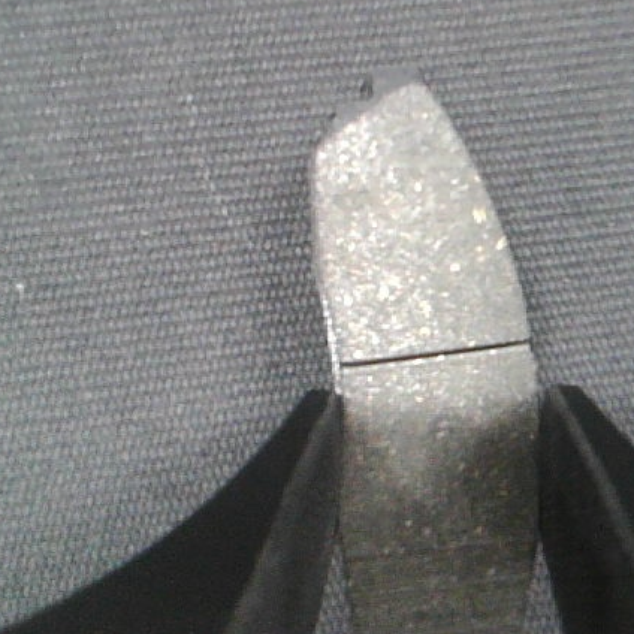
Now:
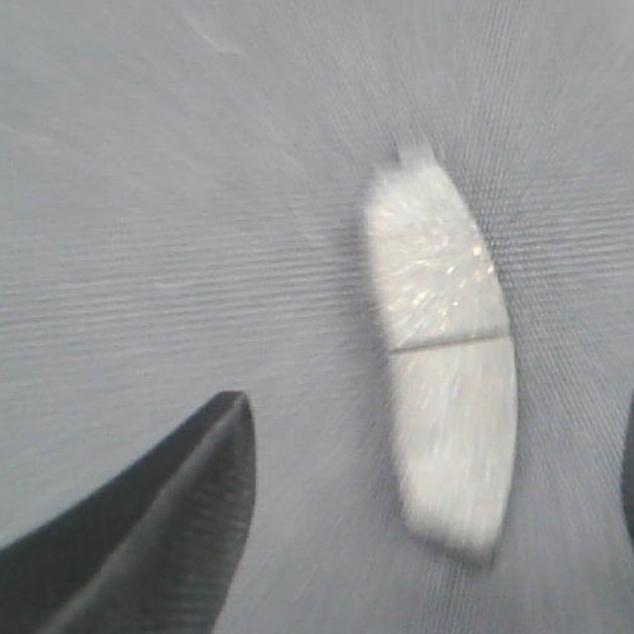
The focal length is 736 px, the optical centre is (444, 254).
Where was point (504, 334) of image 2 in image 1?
[521, 341]
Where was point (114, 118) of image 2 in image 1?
out of view
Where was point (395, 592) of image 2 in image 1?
out of view
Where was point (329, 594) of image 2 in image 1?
out of view
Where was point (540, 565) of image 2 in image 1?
out of view
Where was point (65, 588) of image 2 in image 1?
on the gripper
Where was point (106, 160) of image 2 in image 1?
out of view
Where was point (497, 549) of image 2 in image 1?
out of view
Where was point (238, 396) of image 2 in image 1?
on the gripper
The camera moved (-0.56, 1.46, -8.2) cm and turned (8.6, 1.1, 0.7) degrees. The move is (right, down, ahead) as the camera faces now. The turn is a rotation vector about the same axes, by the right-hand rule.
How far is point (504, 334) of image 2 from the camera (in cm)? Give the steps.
Same point in image 1: (521, 341)
Lens distortion: small
Without the rotation = (521, 341) rotated by (-8.6, -1.1, -0.7) degrees = (511, 455)
Shift in y = 455 - 334 = 121 px
Pixels from centre = 455 - 254 = 201 px
Depth = (focal length * move down - pixels from centre * move ahead) / shift = (736 * 1.46 - 201 * (-8.2)) / 121 = (1074.56 - (-1648.2)) / 121 = 2722.76 / 121 = 22.5 cm
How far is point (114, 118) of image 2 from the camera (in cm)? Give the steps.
Same point in image 1: out of view, so can't triangulate
Depth by eye ~ 22.9 cm
